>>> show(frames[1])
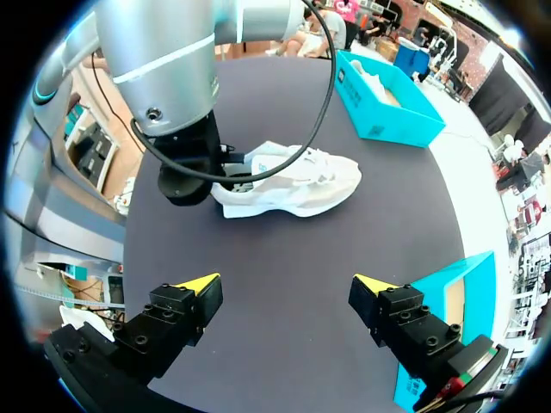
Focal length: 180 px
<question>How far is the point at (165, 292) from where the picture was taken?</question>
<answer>I'd estimate 0.064 m.</answer>
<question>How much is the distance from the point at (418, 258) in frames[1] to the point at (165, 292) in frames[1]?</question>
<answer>Roughly 0.485 m.</answer>
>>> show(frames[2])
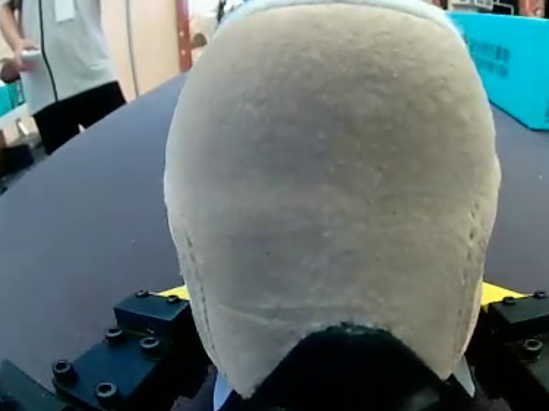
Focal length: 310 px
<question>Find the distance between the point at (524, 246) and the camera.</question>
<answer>Its depth is about 0.137 m.</answer>
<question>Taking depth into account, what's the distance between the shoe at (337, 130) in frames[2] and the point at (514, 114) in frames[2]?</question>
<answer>Looks like 0.407 m.</answer>
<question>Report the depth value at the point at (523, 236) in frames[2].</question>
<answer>Roughly 0.143 m.</answer>
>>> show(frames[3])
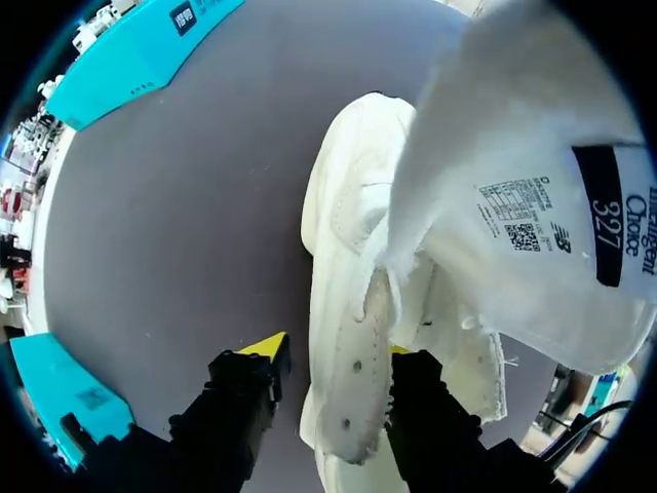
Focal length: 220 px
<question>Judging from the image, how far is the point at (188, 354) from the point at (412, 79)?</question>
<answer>About 0.366 m apart.</answer>
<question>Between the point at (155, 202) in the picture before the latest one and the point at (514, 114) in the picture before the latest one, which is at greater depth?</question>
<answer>The point at (514, 114) in the picture before the latest one is the more distant one.</answer>
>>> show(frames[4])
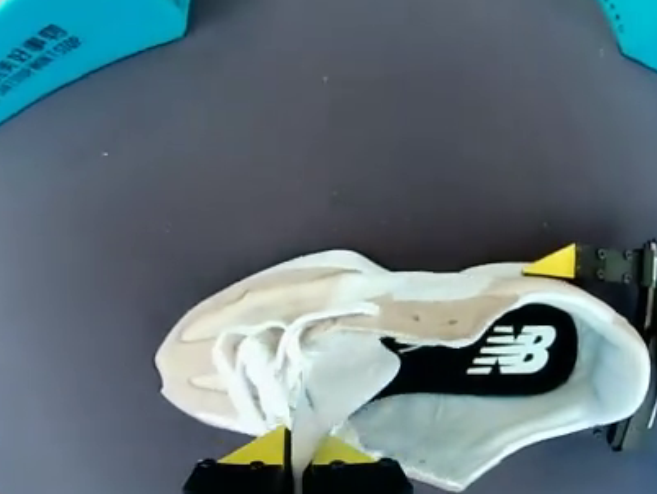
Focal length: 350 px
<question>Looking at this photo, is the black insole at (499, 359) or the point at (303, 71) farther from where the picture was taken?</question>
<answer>The point at (303, 71) is the more distant one.</answer>
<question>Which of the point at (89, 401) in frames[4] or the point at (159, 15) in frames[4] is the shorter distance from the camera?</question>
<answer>That would be the point at (159, 15) in frames[4].</answer>
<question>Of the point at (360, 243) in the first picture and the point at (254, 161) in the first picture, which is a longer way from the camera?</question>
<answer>The point at (360, 243) in the first picture, it's more distant.</answer>
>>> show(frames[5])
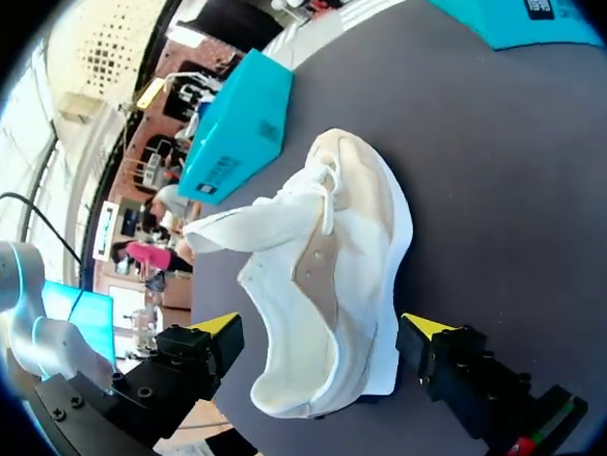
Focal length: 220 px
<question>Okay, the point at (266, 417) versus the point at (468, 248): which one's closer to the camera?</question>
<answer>The nearer one is the point at (468, 248).</answer>
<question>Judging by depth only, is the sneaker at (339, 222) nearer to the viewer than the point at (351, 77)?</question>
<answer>yes</answer>
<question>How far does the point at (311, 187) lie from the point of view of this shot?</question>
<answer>It's 0.169 m away.</answer>
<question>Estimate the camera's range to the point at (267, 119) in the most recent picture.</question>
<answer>0.400 m, roughly.</answer>
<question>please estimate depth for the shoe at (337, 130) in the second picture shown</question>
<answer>It's 0.048 m away.</answer>
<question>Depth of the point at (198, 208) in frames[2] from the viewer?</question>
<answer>Its depth is about 0.060 m.</answer>
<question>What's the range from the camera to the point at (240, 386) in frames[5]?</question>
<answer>Approximately 0.370 m.</answer>
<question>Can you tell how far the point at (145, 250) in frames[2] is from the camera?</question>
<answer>Somewhere near 0.183 m.</answer>
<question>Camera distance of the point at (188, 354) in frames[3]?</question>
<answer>The point at (188, 354) in frames[3] sits about 0.143 m away.</answer>
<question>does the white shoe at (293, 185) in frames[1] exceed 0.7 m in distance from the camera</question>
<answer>no</answer>
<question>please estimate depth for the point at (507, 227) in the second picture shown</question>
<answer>About 0.153 m from the camera.</answer>
